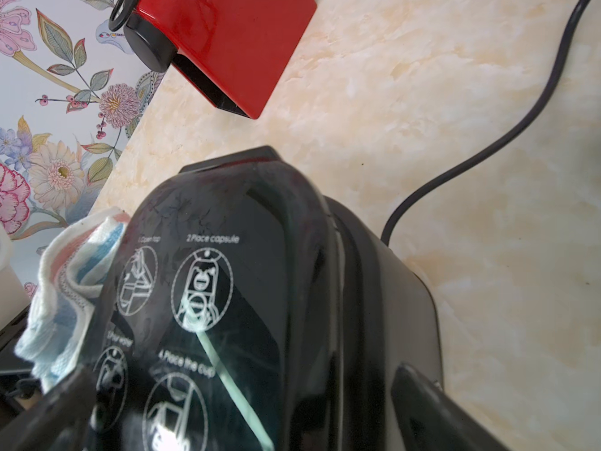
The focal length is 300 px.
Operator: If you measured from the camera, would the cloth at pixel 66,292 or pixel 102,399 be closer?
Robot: pixel 102,399
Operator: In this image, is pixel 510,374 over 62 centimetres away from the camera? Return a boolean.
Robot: false
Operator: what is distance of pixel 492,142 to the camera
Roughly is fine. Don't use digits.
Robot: thirty centimetres
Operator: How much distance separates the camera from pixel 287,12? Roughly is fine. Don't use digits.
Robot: forty centimetres
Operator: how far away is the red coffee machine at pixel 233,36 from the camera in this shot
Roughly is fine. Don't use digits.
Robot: thirty-six centimetres
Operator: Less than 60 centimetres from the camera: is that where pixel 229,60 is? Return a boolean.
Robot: true
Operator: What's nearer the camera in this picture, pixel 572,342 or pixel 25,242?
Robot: pixel 572,342
